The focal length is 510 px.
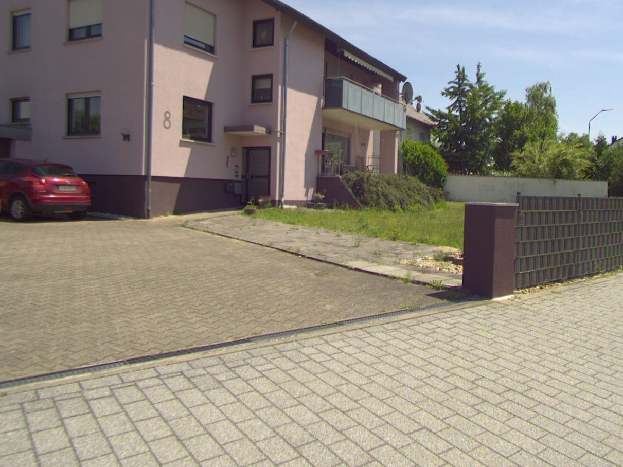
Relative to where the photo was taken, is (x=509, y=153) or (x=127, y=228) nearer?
(x=127, y=228)

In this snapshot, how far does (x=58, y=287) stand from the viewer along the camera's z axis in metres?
6.34

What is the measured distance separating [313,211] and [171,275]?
10287 millimetres

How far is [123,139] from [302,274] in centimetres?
967

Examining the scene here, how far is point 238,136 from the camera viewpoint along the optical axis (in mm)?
18308

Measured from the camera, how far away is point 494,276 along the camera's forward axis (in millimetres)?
6218

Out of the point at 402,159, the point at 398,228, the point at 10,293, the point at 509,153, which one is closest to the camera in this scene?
the point at 10,293

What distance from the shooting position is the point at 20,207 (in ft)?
43.3

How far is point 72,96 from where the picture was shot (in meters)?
16.4

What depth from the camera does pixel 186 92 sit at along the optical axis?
16031 mm

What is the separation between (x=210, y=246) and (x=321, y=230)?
3674 millimetres

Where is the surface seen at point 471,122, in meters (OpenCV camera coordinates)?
(14.45, -9.59, 44.50)

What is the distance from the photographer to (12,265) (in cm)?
760

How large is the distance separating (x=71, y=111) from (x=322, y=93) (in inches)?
347

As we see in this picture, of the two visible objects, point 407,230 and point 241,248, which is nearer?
point 241,248

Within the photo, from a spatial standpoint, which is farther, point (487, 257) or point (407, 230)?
point (407, 230)

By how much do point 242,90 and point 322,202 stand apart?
4839 millimetres

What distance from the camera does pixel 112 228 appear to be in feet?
40.6

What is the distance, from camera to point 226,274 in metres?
7.41

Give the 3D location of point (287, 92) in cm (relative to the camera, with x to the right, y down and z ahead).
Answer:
(-82, -479, 1794)

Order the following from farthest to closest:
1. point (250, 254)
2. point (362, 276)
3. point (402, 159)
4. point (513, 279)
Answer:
point (402, 159) > point (250, 254) > point (362, 276) > point (513, 279)

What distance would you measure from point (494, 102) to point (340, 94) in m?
31.1

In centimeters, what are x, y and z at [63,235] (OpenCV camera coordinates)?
(-504, 2, 1088)
